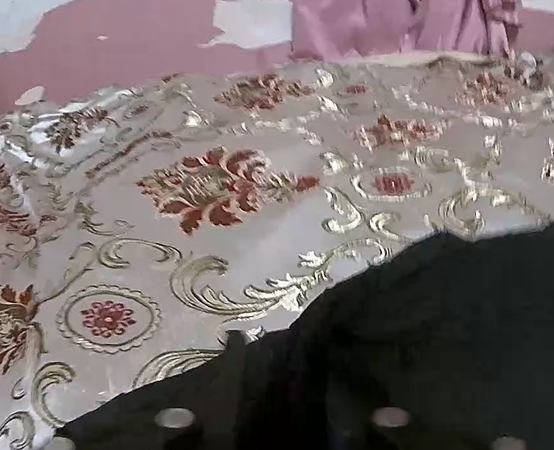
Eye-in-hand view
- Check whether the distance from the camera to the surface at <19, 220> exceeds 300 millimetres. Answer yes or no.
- Yes
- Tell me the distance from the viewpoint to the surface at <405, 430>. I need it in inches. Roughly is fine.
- 3 inches
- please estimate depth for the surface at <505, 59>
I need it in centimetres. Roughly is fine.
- 93 centimetres
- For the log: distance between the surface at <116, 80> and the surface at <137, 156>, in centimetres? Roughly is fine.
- 74 centimetres
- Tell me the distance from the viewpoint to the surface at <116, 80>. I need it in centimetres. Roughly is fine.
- 107 centimetres
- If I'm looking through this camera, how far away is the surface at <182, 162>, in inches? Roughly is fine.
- 18 inches
